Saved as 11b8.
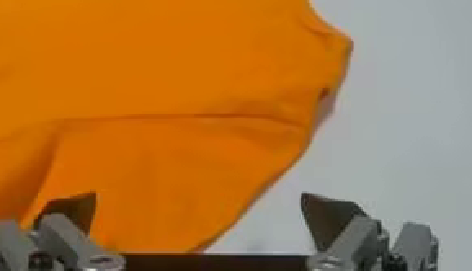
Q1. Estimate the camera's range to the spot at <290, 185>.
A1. 273 mm.

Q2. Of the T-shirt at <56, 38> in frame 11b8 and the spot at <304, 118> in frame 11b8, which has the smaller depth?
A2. The spot at <304, 118> in frame 11b8.

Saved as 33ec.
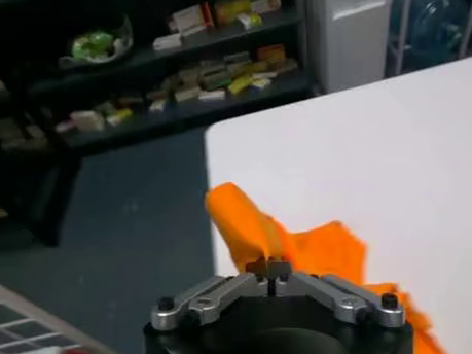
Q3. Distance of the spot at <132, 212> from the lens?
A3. 1584 mm.

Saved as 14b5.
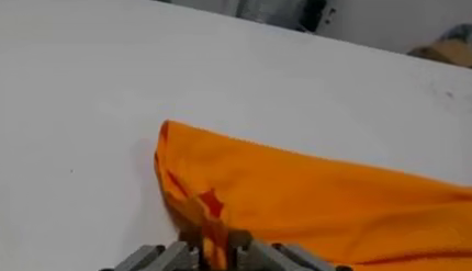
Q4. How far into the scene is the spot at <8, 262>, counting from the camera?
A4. 176 mm.

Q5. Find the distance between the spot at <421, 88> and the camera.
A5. 601 mm.

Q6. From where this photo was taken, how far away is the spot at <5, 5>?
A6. 413 mm.

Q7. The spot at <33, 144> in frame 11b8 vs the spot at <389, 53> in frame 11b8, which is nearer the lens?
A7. The spot at <33, 144> in frame 11b8.

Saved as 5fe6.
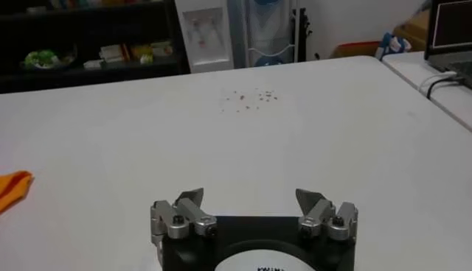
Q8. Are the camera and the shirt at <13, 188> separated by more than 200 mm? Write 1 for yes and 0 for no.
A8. 1

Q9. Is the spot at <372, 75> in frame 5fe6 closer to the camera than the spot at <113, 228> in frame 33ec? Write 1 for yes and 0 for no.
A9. 1

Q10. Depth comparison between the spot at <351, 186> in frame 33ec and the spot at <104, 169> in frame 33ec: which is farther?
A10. The spot at <104, 169> in frame 33ec.

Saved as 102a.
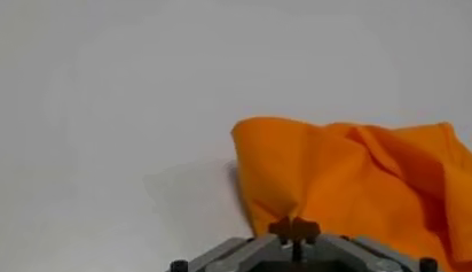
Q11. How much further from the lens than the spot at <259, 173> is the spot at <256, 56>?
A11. 118 mm.

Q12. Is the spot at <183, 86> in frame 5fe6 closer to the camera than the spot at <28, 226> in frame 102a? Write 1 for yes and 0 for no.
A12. 0

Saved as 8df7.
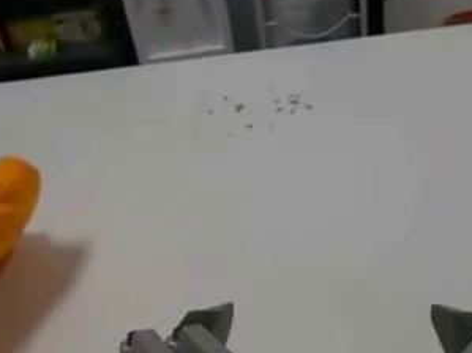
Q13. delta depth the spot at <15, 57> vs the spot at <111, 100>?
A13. 1235 mm.

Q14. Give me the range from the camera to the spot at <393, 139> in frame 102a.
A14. 283 mm.

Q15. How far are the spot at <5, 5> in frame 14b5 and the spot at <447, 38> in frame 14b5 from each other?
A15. 2541 mm.

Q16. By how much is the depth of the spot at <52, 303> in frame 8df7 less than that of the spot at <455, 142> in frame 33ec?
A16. 120 mm.

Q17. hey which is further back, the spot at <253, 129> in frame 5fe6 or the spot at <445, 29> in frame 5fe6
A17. The spot at <445, 29> in frame 5fe6.

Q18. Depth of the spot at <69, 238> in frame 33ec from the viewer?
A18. 1565 mm.

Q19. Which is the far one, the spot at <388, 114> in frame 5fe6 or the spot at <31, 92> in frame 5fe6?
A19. The spot at <31, 92> in frame 5fe6.

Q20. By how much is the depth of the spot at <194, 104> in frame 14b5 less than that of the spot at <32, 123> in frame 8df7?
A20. 205 mm.

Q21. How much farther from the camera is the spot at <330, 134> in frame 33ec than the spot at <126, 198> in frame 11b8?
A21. 271 mm.

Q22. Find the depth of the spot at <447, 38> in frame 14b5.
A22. 2371 mm.

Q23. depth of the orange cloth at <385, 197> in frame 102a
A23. 271 mm.

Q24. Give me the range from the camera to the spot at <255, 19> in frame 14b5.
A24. 2052 mm.

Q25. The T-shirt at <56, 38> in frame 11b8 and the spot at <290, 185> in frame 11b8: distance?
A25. 210 mm.

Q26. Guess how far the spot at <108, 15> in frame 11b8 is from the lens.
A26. 405 mm.

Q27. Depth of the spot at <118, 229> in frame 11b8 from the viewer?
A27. 242 mm.

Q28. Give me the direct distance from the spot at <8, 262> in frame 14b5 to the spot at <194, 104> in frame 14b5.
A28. 223 mm.

